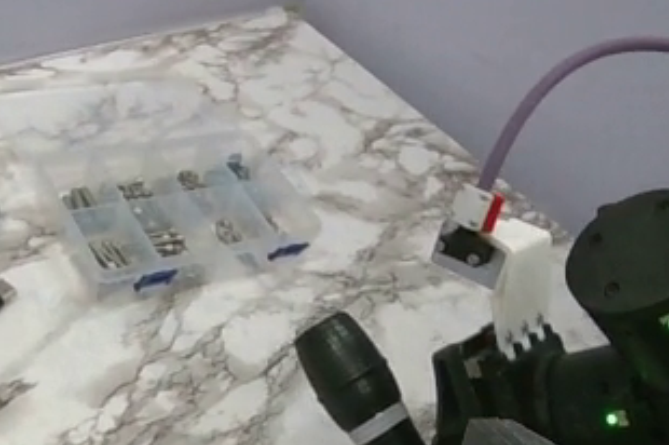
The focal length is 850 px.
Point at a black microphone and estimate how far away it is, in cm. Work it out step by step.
Position in the image: (352, 381)
Edge pixels: (340, 426), (397, 384)
Apparent size = √((397 - 340)² + (426 - 384)²) = 71 px
Physical size ≈ 4.0 cm
Distance from the camera = focal length × physical size / apparent size = 850 × 4.0 / 71 = 47.9 cm
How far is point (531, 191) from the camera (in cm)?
90.8
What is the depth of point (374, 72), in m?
1.001
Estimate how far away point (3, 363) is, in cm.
56.8
